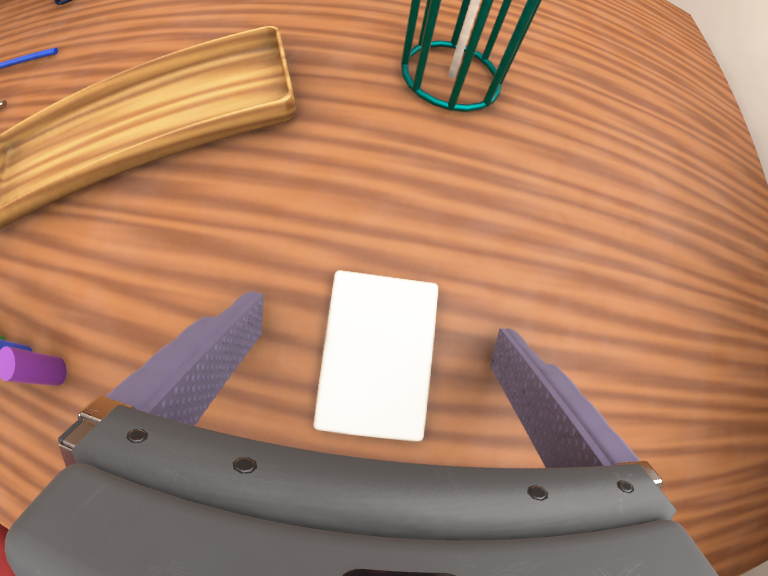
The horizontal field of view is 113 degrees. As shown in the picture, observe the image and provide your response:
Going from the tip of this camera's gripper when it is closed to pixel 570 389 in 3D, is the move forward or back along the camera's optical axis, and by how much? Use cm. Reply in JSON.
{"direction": "back", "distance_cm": 6.7}

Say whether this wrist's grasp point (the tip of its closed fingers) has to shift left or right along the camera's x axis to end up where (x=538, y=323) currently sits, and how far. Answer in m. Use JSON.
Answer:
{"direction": "right", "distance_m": 0.097}

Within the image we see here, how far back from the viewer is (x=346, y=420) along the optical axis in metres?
0.197

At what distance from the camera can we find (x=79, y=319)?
0.201 m

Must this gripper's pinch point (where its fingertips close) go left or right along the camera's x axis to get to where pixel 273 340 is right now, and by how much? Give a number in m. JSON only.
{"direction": "left", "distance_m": 0.060}

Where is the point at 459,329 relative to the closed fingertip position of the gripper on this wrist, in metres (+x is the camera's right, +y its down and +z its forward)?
(0.046, 0.000, 0.014)

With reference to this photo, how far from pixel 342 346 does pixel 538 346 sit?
0.118 m

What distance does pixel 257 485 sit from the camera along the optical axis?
0.199 feet

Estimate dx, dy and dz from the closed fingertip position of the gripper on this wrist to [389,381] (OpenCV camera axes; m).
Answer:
(0.005, 0.026, -0.003)

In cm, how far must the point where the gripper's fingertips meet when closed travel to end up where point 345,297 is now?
2.8

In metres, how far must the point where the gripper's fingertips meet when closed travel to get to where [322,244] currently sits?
0.064

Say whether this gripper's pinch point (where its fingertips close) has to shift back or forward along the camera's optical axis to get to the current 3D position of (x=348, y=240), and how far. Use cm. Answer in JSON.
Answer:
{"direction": "forward", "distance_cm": 2.2}

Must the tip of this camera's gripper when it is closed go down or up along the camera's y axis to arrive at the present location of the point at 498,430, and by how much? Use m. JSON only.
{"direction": "down", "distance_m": 0.059}

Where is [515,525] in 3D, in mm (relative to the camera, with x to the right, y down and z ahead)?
(24, 43, 59)

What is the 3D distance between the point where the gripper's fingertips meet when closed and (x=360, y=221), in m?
0.070

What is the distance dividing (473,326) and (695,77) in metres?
0.461

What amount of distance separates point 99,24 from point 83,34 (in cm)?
2.1

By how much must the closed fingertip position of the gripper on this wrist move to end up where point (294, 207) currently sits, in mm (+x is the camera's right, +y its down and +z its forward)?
(-53, -73, 25)

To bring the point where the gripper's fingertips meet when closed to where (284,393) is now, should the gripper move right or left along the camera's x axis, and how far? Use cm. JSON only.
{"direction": "left", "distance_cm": 5.3}

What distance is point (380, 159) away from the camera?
0.246 metres
